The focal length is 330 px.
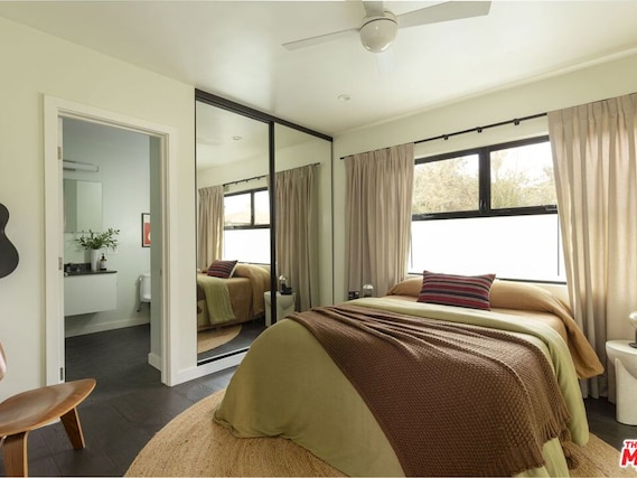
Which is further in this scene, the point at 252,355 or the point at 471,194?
the point at 471,194

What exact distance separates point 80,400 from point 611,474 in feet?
8.88

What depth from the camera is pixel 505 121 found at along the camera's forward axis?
3.00 metres

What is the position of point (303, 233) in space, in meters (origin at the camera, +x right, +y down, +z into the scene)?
(-0.18, -0.07, 4.05)

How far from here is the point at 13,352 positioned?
6.60 feet

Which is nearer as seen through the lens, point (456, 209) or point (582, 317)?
point (582, 317)

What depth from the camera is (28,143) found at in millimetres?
2082

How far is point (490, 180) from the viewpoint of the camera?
3182 mm

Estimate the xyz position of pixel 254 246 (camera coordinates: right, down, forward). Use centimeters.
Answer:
(-70, 9, 359)

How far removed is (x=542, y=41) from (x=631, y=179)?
1.17 m

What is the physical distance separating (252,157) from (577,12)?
2826mm

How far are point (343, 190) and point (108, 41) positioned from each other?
274 cm

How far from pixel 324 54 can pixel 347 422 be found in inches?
94.5

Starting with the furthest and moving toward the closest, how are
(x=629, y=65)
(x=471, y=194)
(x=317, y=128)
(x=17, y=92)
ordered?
(x=317, y=128) > (x=471, y=194) > (x=629, y=65) > (x=17, y=92)

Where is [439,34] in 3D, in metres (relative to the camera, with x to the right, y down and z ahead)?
(0.80, -1.36, 2.20)

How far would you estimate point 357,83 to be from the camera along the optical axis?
9.48 ft

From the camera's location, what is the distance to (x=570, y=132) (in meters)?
2.62

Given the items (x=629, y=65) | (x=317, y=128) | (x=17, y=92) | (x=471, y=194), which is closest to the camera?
(x=17, y=92)

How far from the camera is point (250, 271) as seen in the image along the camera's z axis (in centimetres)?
361

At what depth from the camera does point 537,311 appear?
2543mm

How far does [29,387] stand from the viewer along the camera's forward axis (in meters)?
2.07

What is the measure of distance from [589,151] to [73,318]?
5.73 m

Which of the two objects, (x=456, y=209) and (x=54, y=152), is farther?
(x=456, y=209)
